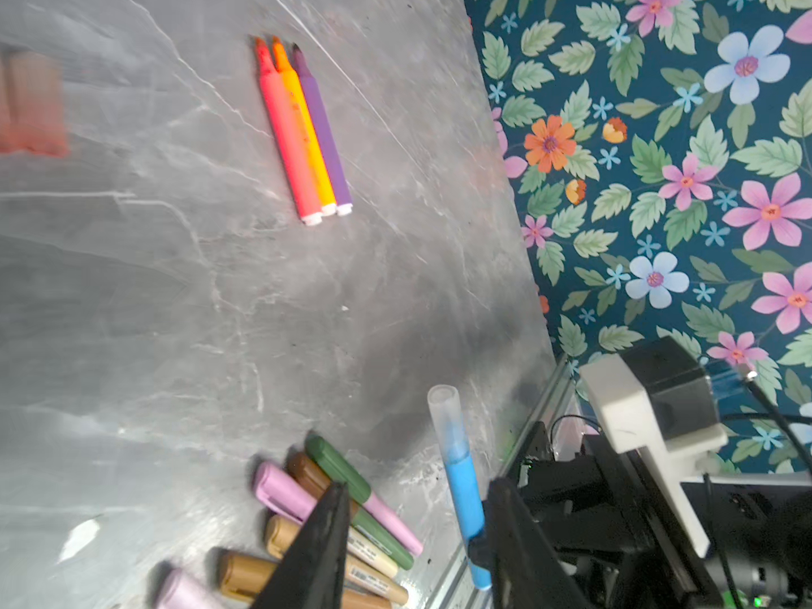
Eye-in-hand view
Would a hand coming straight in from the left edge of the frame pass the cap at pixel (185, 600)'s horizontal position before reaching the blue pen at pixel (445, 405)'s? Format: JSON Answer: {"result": "yes"}
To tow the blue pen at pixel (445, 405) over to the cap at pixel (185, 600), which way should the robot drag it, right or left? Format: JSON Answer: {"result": "left"}
